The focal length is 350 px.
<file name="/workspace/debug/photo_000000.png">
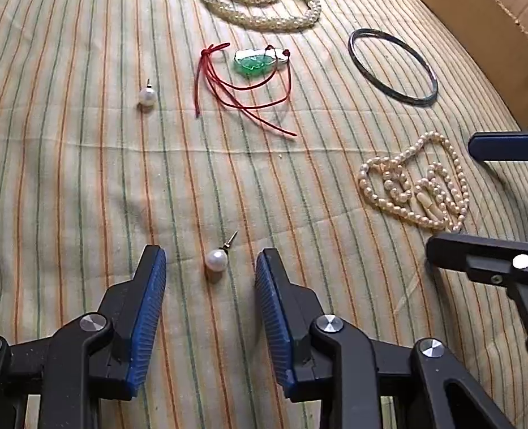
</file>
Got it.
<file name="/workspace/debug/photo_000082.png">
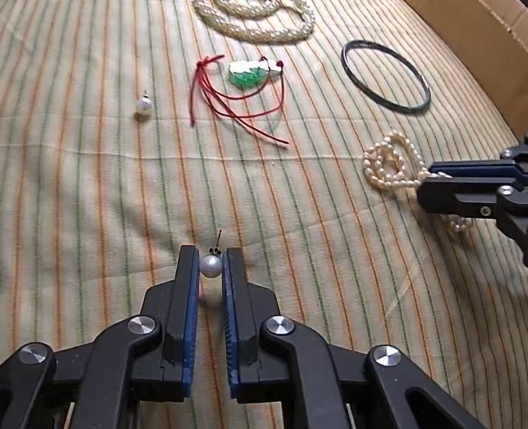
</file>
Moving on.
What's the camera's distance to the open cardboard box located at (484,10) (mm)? 211 millimetres
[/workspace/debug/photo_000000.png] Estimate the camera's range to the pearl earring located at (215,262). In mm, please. 127 millimetres
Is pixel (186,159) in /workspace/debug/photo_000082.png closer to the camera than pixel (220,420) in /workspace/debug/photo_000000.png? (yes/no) No
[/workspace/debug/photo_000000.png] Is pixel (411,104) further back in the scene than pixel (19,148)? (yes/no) Yes
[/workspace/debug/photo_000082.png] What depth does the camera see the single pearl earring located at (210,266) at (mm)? 125 millimetres
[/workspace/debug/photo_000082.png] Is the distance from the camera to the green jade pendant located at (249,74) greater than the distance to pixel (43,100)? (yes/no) Yes
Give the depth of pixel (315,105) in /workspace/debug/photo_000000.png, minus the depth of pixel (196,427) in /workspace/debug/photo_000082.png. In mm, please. 68 millimetres
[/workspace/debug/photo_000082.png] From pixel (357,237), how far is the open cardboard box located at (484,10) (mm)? 231 millimetres
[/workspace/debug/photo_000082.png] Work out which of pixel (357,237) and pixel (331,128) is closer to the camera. Pixel (357,237)
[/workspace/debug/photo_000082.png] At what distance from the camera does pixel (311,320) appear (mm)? 136 millimetres
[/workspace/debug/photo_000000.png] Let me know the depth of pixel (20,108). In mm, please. 130 millimetres
